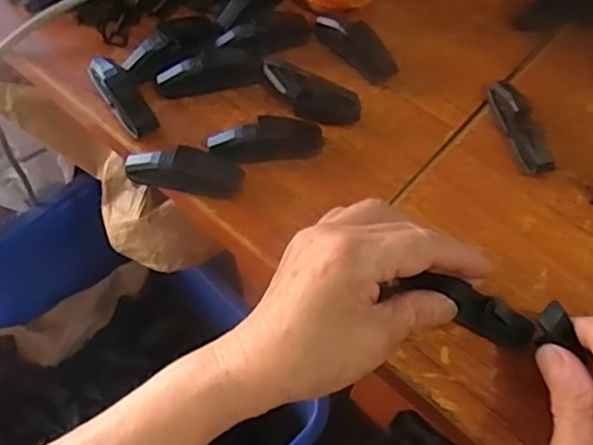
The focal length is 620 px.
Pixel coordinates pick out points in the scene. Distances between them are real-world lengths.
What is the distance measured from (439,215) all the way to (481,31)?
168mm

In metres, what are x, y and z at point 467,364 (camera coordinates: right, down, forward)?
(0.096, 0.080, 0.344)

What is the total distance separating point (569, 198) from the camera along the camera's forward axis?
0.392 m

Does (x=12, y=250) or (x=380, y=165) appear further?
(x=12, y=250)

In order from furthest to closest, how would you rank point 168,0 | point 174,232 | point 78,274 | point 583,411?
point 78,274 → point 174,232 → point 168,0 → point 583,411

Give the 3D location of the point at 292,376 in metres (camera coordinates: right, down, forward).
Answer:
(-0.002, 0.075, 0.299)

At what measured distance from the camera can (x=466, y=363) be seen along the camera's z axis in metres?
0.344

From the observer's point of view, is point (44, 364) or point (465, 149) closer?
point (465, 149)

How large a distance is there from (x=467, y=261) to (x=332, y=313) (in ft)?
0.277

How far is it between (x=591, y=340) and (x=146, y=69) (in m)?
0.329

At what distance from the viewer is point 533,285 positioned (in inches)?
14.32

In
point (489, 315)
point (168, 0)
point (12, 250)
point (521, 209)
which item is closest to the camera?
point (489, 315)

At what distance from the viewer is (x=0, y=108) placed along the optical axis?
0.652m

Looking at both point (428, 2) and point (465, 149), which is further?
point (428, 2)

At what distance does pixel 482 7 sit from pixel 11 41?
1.168 feet

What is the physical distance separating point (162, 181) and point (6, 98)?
346mm

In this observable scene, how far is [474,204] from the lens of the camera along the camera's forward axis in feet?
1.284

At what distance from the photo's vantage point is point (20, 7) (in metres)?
0.485

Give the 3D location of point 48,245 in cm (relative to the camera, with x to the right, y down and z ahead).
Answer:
(-31.0, 2.9, 78.2)

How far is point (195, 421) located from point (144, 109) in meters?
0.212

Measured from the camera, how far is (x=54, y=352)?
82.5 centimetres

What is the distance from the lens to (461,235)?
14.99 inches

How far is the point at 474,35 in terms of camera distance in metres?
0.462
